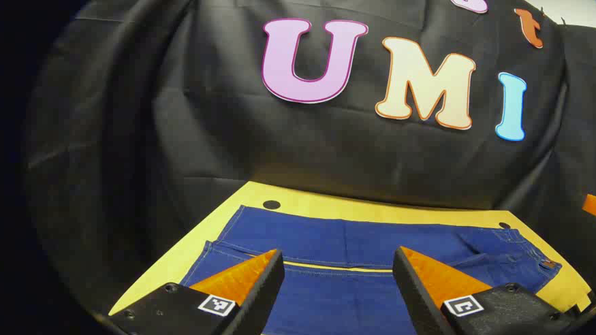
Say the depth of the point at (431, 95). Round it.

about 20 inches

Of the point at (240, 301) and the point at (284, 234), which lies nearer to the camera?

the point at (240, 301)

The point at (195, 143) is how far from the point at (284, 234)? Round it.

about 19 inches

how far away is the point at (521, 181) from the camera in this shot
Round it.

about 20 inches

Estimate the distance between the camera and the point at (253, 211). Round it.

about 23 inches

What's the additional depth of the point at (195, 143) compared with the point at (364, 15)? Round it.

about 9 inches

